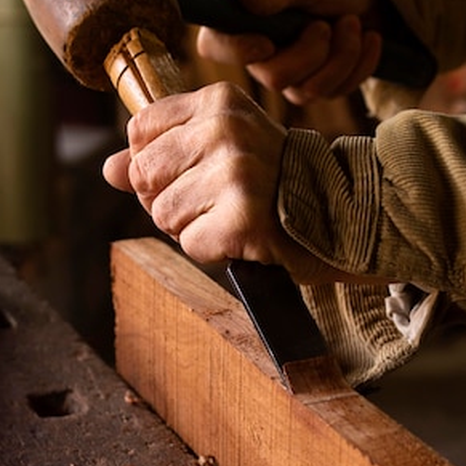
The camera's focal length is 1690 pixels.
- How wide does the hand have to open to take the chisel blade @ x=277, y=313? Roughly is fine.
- 4cm
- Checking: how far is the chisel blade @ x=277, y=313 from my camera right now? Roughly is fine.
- 115cm
